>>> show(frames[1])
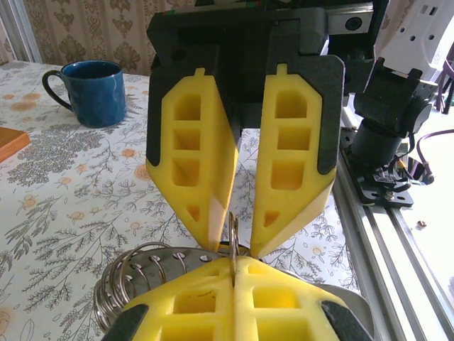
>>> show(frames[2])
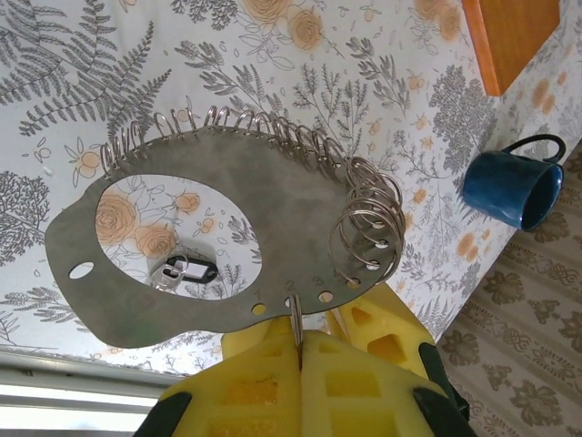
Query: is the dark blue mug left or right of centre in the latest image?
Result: right
